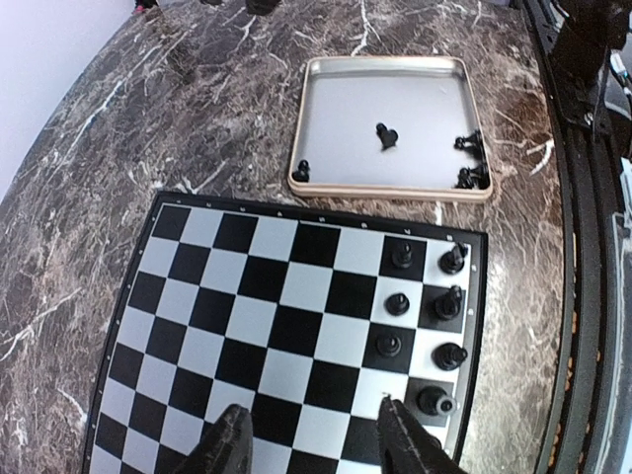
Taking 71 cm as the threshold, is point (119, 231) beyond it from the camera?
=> No.
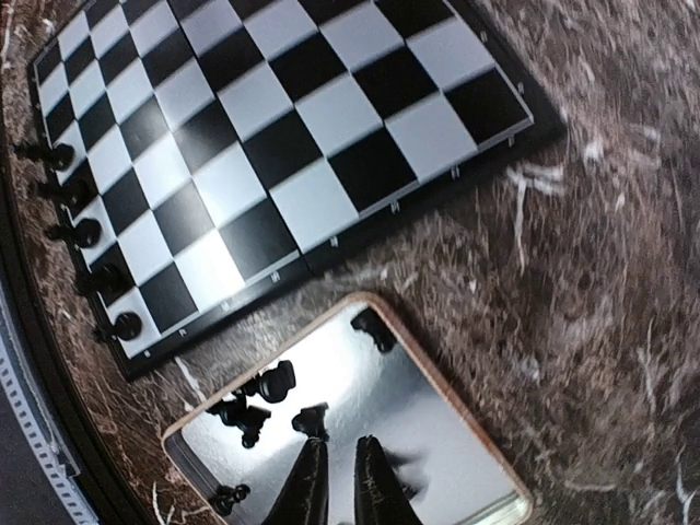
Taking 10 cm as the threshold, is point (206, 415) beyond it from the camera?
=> Yes.
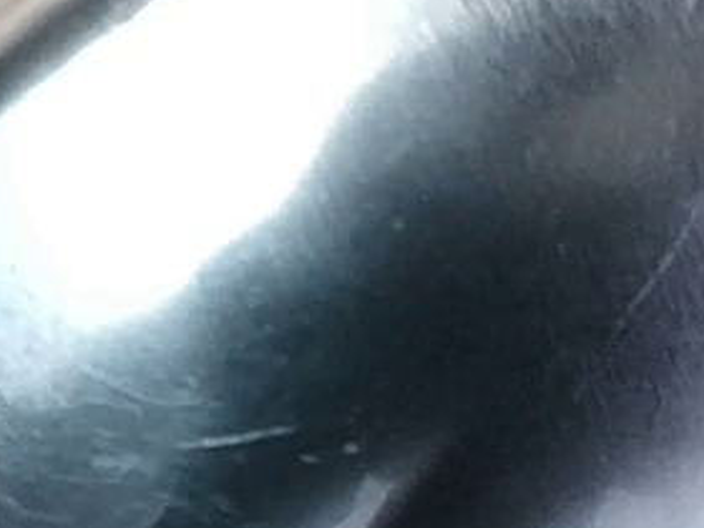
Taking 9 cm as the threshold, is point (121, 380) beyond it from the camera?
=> No.
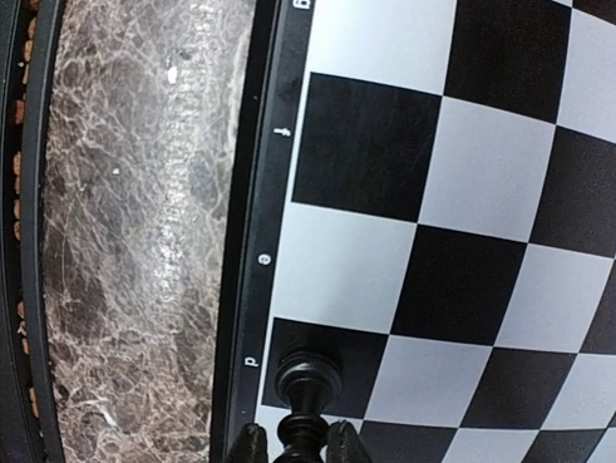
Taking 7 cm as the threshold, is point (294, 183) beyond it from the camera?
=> Yes.
